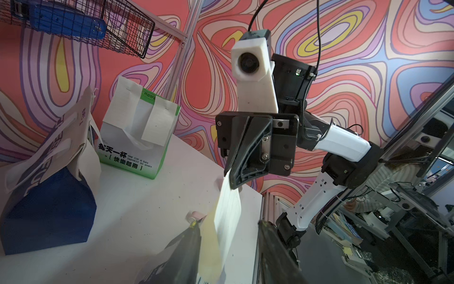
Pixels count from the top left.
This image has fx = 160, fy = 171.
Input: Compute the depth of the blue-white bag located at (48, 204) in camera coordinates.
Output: 264 millimeters.
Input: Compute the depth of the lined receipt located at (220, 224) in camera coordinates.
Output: 118 millimeters.
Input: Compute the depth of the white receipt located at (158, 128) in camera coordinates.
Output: 513 millimeters.
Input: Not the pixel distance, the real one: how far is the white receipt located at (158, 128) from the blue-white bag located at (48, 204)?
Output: Close to 293 millimeters.
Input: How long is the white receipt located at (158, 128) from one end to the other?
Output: 135 millimeters, roughly.
